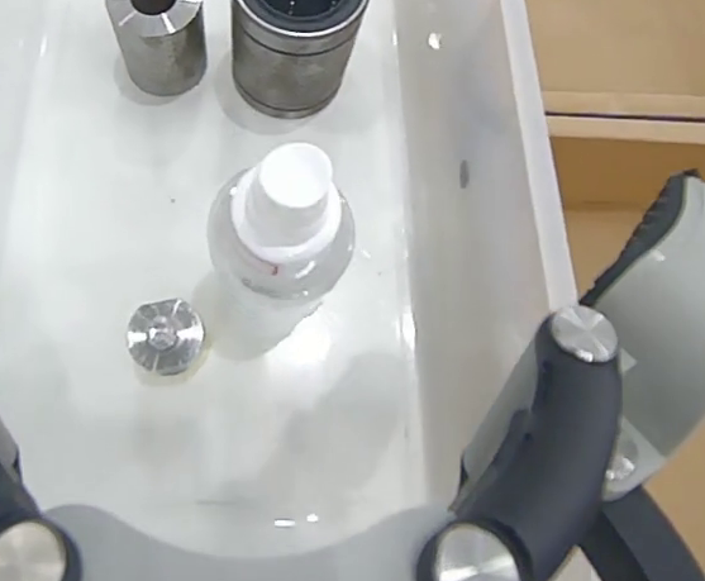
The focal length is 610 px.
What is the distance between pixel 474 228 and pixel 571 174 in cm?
5.8

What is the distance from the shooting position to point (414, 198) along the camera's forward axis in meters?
0.268

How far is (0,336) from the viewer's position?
234mm

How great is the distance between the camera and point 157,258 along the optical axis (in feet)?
0.816

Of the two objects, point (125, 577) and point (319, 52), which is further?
point (319, 52)

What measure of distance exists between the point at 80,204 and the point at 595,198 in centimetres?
22.1

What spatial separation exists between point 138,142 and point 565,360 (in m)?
0.219

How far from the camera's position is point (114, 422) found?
0.238 m

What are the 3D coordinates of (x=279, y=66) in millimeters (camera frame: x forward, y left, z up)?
(218, 28, 84)

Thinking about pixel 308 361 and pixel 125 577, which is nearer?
pixel 125 577

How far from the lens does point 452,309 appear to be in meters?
0.236

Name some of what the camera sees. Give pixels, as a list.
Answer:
- small white bottle (284,246)
- black-rimmed linear bearing (299,17)

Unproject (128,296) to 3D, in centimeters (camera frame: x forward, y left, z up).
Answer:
(24.5, 9.2, -0.3)

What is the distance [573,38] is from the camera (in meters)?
0.294

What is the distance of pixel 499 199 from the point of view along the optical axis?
192 mm

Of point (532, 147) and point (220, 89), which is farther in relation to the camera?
point (220, 89)

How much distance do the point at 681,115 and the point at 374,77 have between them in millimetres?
128

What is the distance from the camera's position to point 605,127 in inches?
8.36
